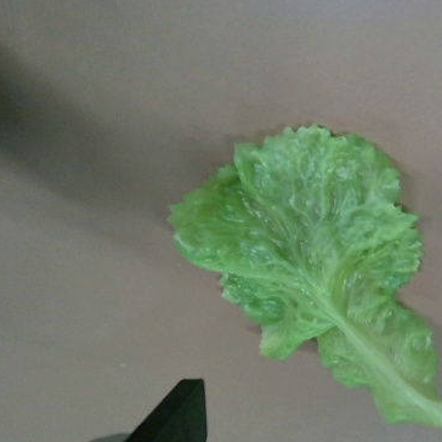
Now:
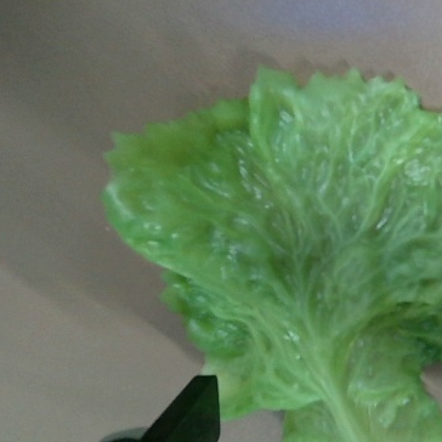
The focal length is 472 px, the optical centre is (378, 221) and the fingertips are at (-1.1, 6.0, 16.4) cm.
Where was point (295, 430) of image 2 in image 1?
[326, 350]
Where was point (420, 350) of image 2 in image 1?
[390, 280]
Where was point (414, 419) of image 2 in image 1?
[397, 323]
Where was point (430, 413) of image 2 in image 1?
[407, 317]
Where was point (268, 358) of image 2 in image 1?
[296, 311]
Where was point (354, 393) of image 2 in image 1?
[352, 315]
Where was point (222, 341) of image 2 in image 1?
[268, 313]
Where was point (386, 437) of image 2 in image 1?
[381, 338]
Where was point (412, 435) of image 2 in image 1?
[398, 333]
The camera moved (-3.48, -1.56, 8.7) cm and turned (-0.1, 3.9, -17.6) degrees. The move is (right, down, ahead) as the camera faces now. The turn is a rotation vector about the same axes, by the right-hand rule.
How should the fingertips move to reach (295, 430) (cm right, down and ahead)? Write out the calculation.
Same point in image 1: (326, 350)
Lens distortion: small
Corrected for the turn = (326, 350) rotated by (0.1, -3.9, 17.6) degrees = (257, 324)
Shift in y = 324 - 430 = -106 px
Pixels from centre = 324 - 221 = 103 px
Depth = (focal length × move down - pixels from centre × move ahead) / shift = (472 × (-1.56) - 103 × 8.7) / (-106) = (-736.32 - 896.1) / (-106) = -1632.42 / (-106) = 15.4 cm
Right of the camera = (x - centre x) × depth / focal length = (295 - 378) × 15.4 / 472 = -2.7 cm
Down from the camera = (y - centre y) × depth / focal length = (430 - 221) × 15.4 / 472 = 6.8 cm
From the fingertips = (right, down, depth) - fingertips = (-2.7, 6.8, 15.4) - (-1.1, 6.0, 16.4) = (-1.6, 0.8, -1.0) cm
Between the fingers? yes
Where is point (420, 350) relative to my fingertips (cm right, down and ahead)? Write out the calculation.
Same point in image 1: (390, 280)
Lens distortion: small
Corrected for the turn = (390, 280) rotated by (0.1, -3.9, 17.6) degrees = (340, 275)
Shift in x = 340 - 420 = -80 px
Pixels from centre = 340 - 378 = -38 px
Depth = (focal length × move right - pixels from centre × move ahead) / shift = (472 × (-3.48) - (-38) × 8.7) / (-80) = (-1642.56 - (-330.6)) / (-80) = -1311.96 / (-80) = 16.4 cm
Right of the camera = (x - centre x) × depth / focal length = (420 - 378) × 16.4 / 472 = 1.5 cm
Down from the camera = (y - centre y) × depth / focal length = (350 - 221) × 16.4 / 472 = 4.5 cm
From the fingertips = (right, down, depth) - fingertips = (1.5, 4.5, 16.4) - (-1.1, 6.0, 16.4) = (2.6, -1.5, 0.0) cm
Between the fingers? maybe
